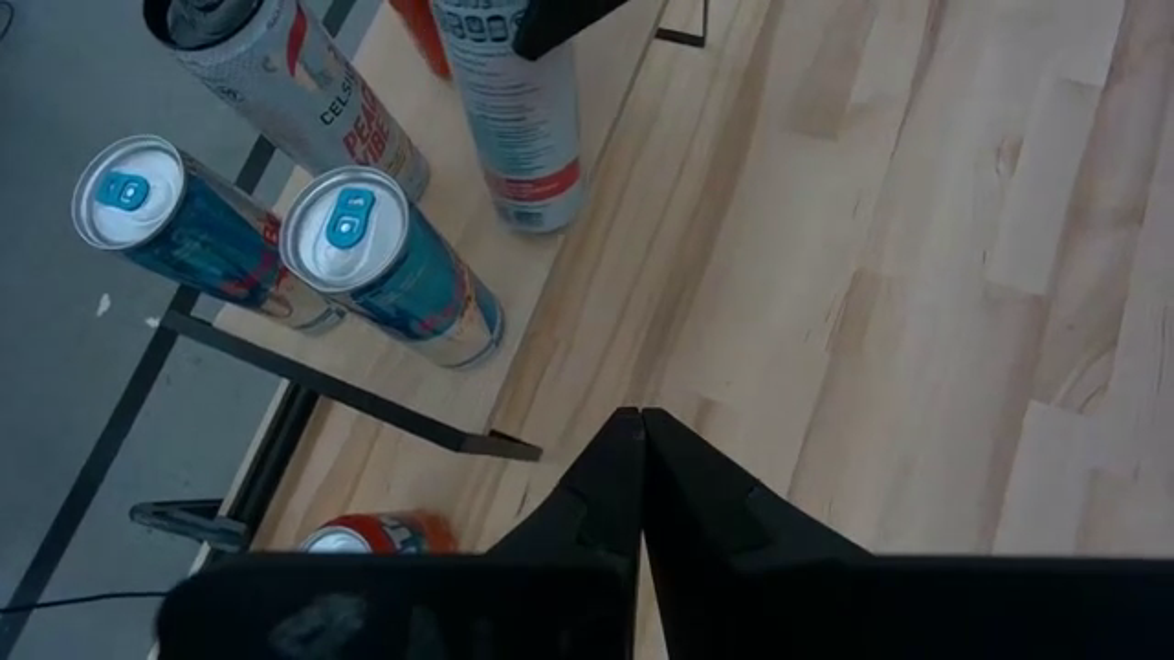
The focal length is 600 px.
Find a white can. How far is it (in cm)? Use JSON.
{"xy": [520, 94], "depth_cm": 24.8}
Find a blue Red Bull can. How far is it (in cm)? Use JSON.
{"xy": [364, 248], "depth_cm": 21.9}
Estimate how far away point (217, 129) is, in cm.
168.9
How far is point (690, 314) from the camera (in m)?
0.48
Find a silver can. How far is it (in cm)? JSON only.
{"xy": [250, 44], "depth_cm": 23.4}
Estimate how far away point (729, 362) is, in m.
0.47
